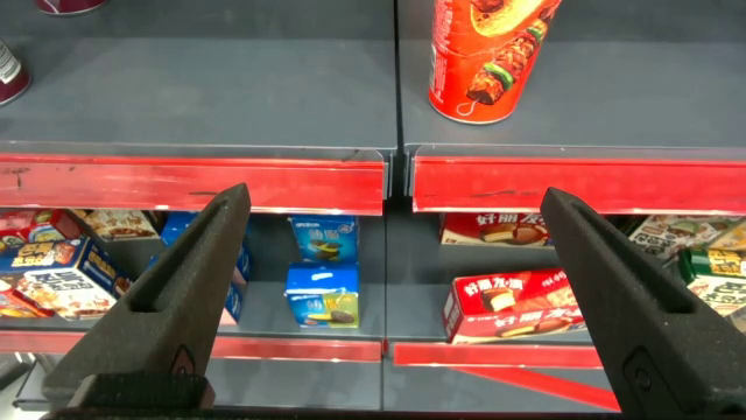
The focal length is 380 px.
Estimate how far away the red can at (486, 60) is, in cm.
23.6
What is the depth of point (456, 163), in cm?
24.6
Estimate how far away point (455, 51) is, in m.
0.230
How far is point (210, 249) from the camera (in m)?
0.093
